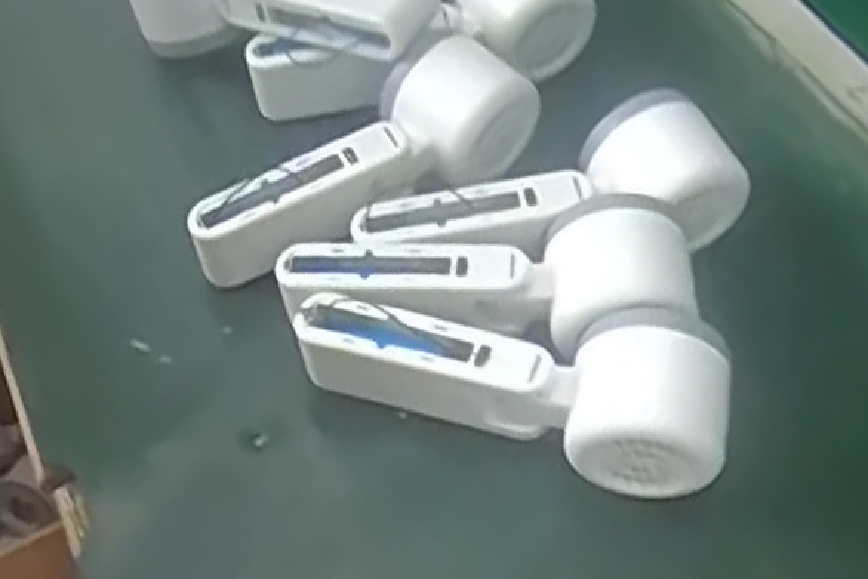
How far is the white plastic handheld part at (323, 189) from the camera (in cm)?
48.3
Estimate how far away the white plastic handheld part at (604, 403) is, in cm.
42.6
